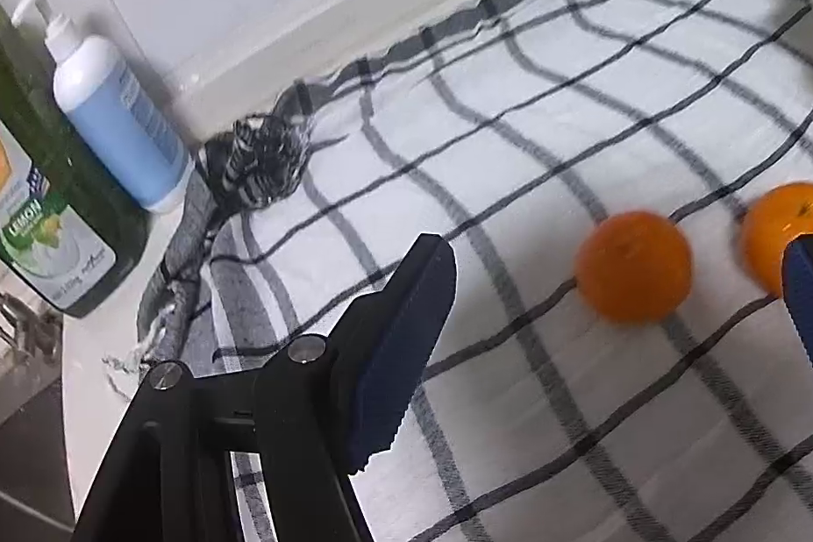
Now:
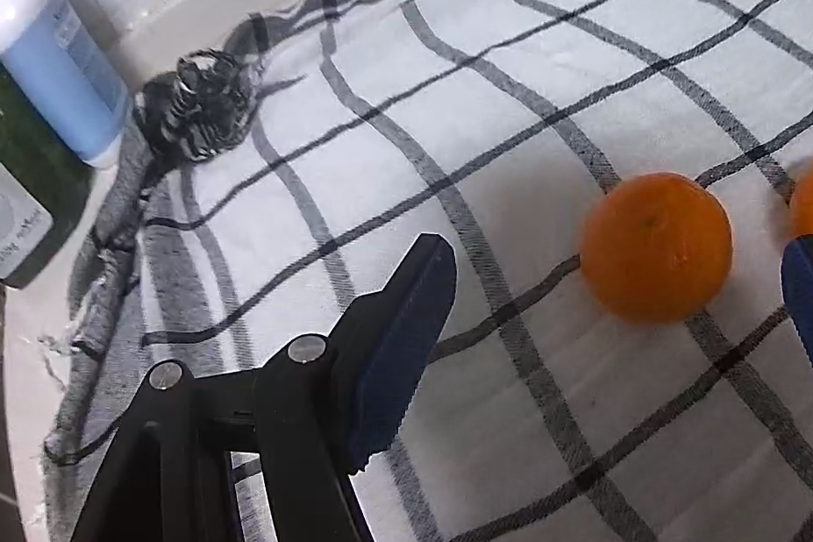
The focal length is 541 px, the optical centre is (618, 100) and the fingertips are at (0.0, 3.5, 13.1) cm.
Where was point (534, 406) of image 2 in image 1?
[543, 392]
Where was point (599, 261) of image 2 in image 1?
[588, 278]
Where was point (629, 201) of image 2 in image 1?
[610, 232]
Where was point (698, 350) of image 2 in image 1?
[671, 346]
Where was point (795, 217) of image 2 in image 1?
[745, 241]
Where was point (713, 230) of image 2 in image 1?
[676, 252]
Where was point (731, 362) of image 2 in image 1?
[697, 355]
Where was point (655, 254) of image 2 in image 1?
[630, 271]
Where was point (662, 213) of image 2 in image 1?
[635, 240]
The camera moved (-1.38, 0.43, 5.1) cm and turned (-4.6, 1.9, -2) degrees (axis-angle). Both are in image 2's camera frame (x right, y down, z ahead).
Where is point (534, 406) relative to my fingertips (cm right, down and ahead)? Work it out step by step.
Same point in image 1: (543, 392)
Lens distortion: noticeable, but triangulation still works here
Without the rotation = (543, 392) rotated by (4.6, -1.9, 2) degrees = (519, 337)
Parallax in y = 337 − 406 = -69 px
Pixels from centre = 337 − 100 = 237 px
Depth = (focal length × move down − pixels from centre × move ahead) ÷ parallax = (541 × 0.43 − 237 × 5.1) ÷ (-69) = (232.63 − 1208.7) ÷ (-69) = -976.07 ÷ (-69) = 14.1 cm
Right of the camera ≈ -2.5 cm
Down from the camera ≈ 9.1 cm
From the fingertips = (right, down, depth) − fingertips = (-2.5, 9.1, 14.1) − (0.0, 3.5, 13.1) = (-2.5, 5.6, 1.0) cm
Between the fingers? no
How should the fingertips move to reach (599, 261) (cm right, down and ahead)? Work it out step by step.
Same point in image 1: (588, 278)
Lens distortion: too large to triangulate
Depth ≈ 14.7 cm
Right of the camera = (x − centre x) × depth ÷ focal length = (599 − 618) × 14.7 ÷ 541 = -0.5 cm
Down from the camera = (y − centre y) × depth ÷ focal length = (261 − 100) × 14.7 ÷ 541 = 4.4 cm
From the fingertips = (right, down, depth) − fingertips = (-0.5, 4.4, 14.7) − (0.0, 3.5, 13.1) = (-0.5, 0.9, 1.6) cm
Between the fingers? maybe
